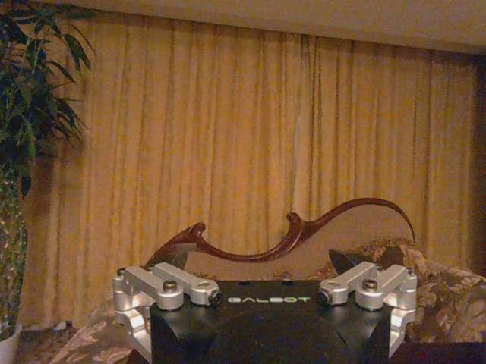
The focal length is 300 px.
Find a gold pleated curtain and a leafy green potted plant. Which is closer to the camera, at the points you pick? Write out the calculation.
Gold pleated curtain: pixel (228, 136), depth ≈ 226.8 cm
Leafy green potted plant: pixel (30, 114), depth ≈ 144.1 cm
Comparison: 144.1 < 226.8
Closer: leafy green potted plant
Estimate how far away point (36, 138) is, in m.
1.537
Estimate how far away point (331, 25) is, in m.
2.164
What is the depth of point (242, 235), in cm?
231.1
